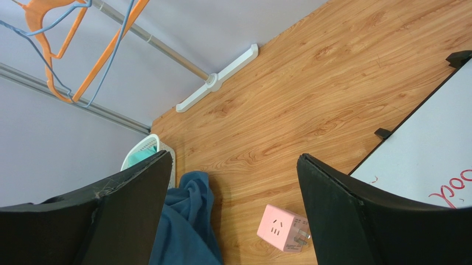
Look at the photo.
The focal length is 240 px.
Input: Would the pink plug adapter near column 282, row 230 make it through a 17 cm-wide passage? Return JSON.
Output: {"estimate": true}
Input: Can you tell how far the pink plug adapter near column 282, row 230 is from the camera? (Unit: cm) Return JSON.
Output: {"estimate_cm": 38.5}
